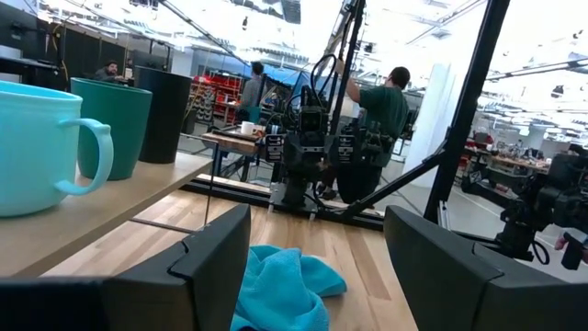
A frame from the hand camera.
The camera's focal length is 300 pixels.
* **the light turquoise mug @ (41, 120) distance from fingertips:** 21.4 cm
* **required lateral move for the dark green cup @ (115, 104):** left
* **the teal cloth @ (288, 279) fingertip range:** 29.7 cm
* **forward gripper travel left to the handle @ (66, 187):** 11.0 cm
* **gripper-frame up/down to the dark green cup @ (115, 104):** up 1.3 cm
* **left or right from the gripper to the handle @ (66, 187):** left
